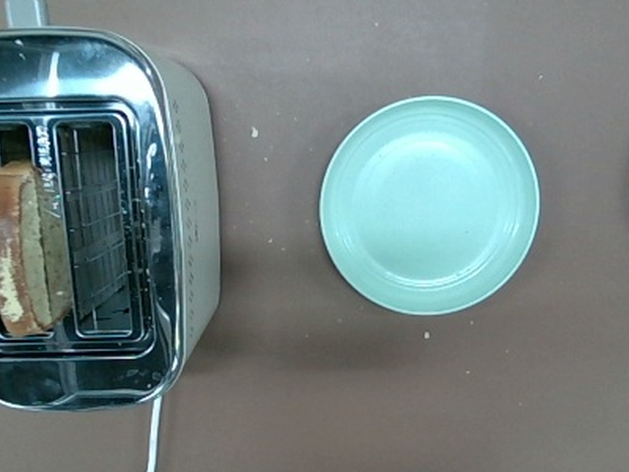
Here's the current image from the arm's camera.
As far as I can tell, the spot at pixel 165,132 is 38.6 centimetres from the camera.
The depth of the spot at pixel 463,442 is 61.6 centimetres.
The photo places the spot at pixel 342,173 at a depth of 55.4 centimetres.
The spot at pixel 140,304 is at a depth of 40.3 centimetres.
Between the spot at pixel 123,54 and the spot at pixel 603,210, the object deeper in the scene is the spot at pixel 603,210.
